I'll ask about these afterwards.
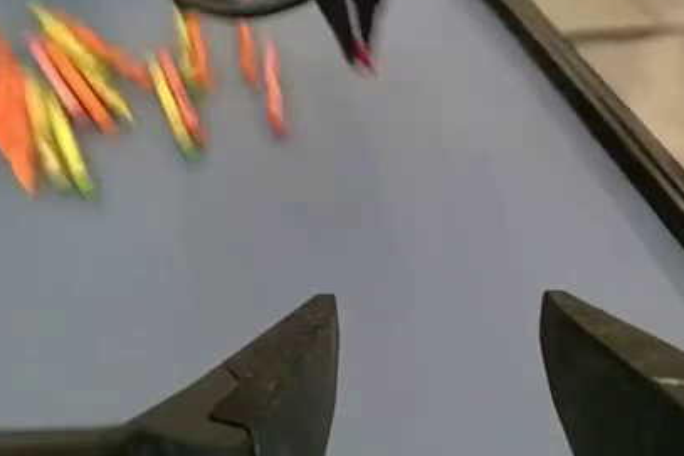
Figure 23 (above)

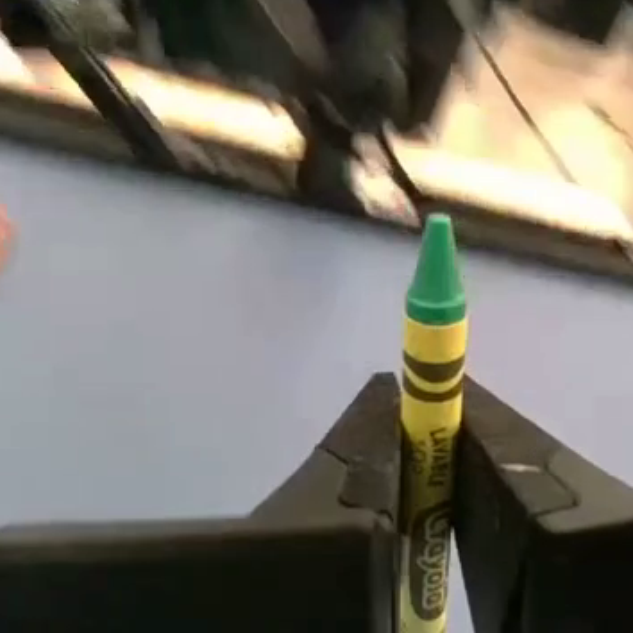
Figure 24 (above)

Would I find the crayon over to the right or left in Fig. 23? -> left
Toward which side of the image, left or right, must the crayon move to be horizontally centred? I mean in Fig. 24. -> left
